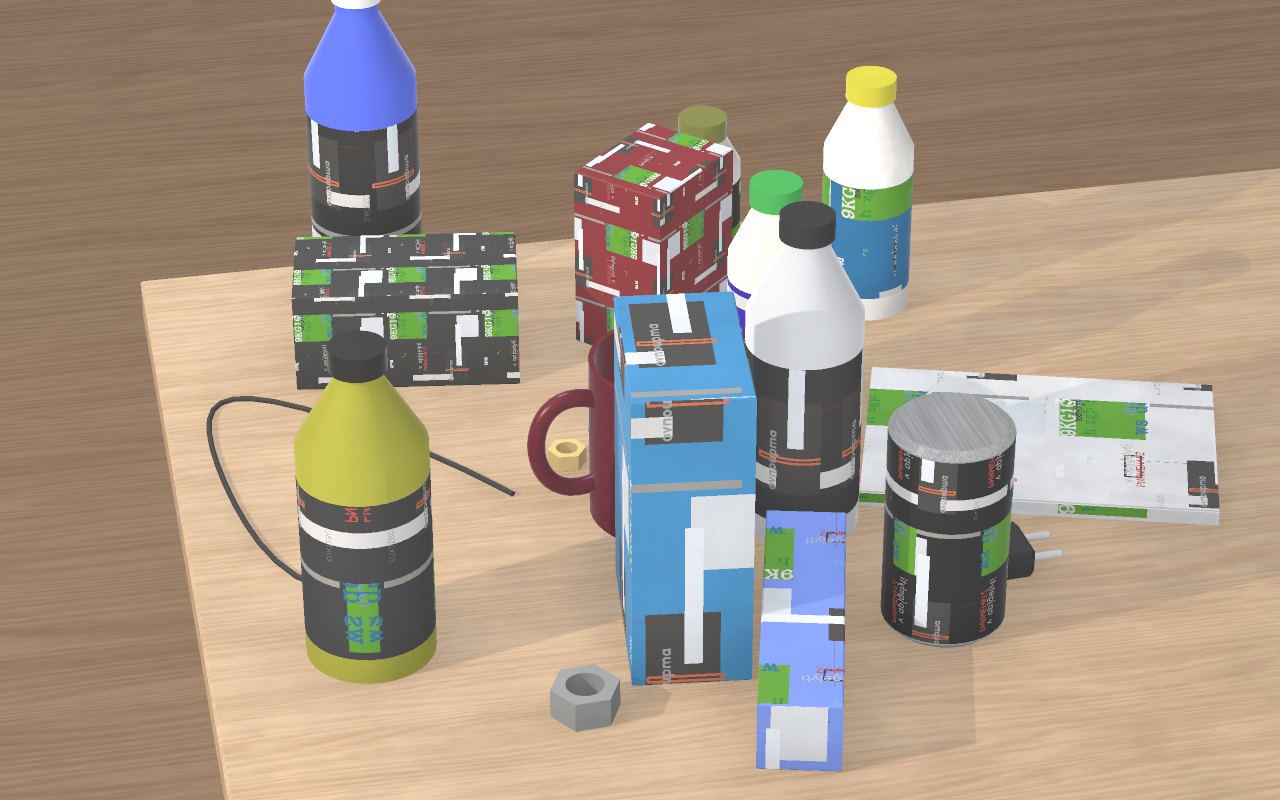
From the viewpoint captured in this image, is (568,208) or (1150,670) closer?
(1150,670)

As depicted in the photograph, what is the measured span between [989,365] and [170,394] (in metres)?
0.486

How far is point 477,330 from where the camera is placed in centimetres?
206.6

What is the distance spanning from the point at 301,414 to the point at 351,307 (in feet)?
0.227

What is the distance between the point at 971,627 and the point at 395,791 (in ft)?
1.047

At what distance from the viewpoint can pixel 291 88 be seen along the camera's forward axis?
4.351 metres

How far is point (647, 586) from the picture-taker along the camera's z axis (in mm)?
1795

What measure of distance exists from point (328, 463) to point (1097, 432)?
0.490 m

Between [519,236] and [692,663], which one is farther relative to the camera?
[519,236]

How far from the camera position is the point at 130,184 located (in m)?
4.135

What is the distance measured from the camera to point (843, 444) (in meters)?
1.911

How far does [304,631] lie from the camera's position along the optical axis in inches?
73.61

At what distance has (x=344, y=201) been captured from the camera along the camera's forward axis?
2.122 metres

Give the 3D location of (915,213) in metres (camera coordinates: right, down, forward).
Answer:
(0.177, -0.120, 2.268)

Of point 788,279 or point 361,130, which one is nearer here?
point 788,279

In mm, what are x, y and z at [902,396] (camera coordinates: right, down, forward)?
(153, -2, 2056)

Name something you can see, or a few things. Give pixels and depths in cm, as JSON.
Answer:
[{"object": "bottle", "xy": [806, 372], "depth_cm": 187.8}, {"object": "box", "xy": [650, 223], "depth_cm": 205.4}]

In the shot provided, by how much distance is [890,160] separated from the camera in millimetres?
2098
